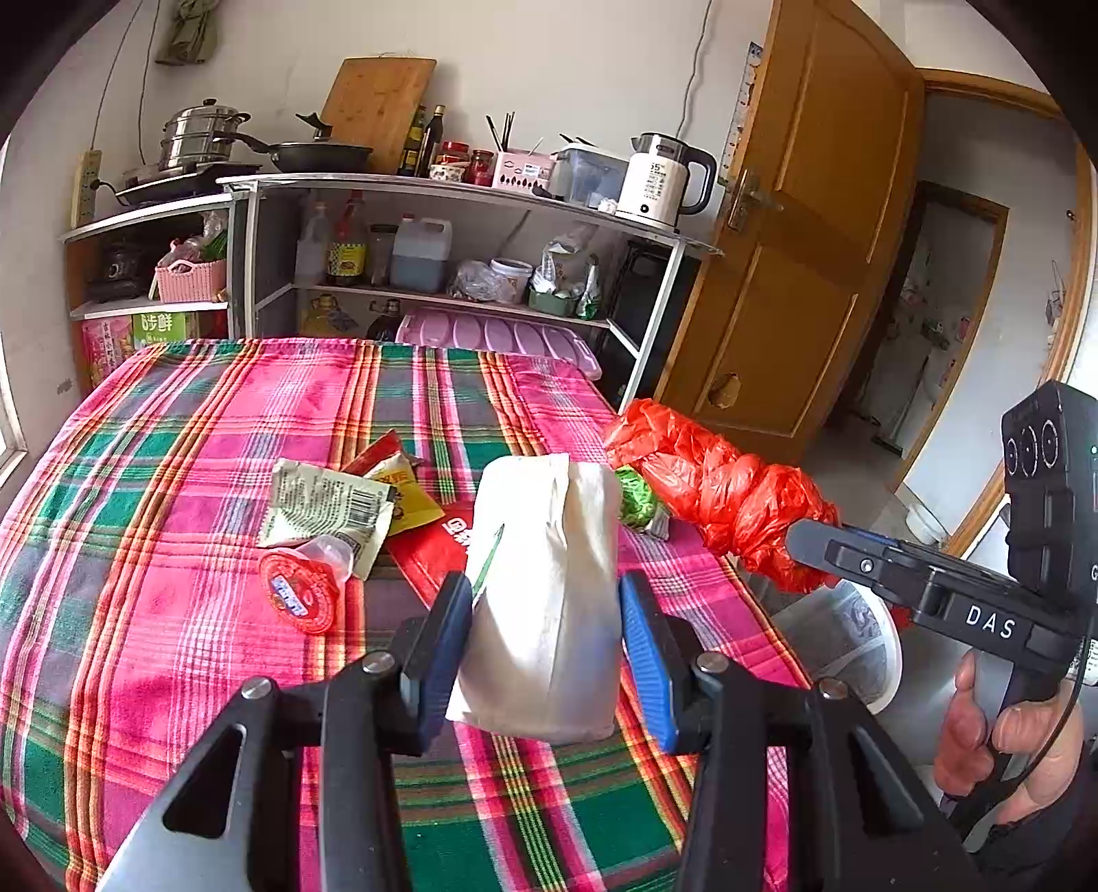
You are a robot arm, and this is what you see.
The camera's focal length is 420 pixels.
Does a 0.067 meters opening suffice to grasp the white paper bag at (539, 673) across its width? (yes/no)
Yes.

